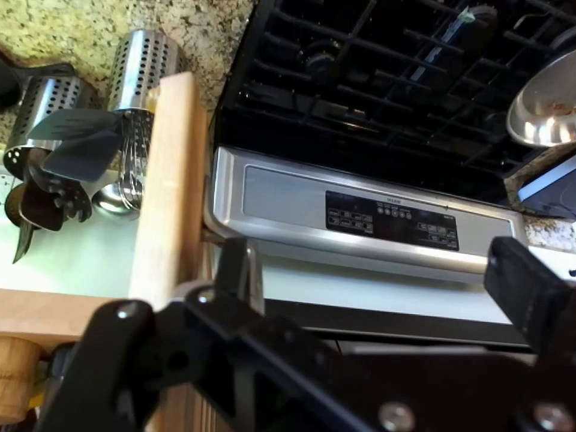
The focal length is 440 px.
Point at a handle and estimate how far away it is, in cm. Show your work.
Location: (60, 69)
Edge pixels: (14, 74), (74, 69)
Span in pixels = sqrt((74 - 14)^2 + (74 - 69)^2) = 60 px
Real span ≈ 10.3 cm
Distance = focal length * real span / span in pixels = 440 * 10.3 / 60 = 75.5 cm
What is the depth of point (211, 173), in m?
0.80
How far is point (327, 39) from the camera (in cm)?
75.0
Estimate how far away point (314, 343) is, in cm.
9.0
